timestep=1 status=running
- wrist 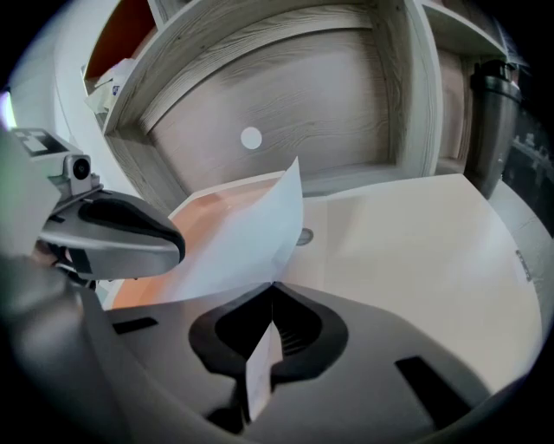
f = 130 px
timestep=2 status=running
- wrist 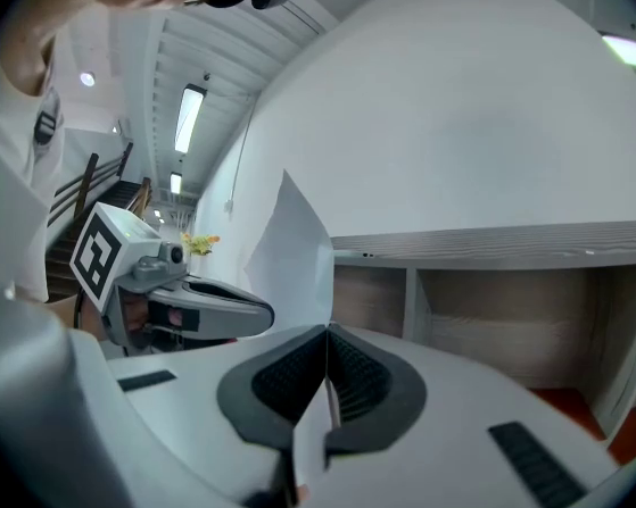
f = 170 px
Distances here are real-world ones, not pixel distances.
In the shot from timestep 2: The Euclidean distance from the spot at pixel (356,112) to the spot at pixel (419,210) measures 15 inches.
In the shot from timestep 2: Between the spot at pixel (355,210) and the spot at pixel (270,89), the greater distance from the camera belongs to the spot at pixel (270,89).
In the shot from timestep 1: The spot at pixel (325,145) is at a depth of 10 inches.
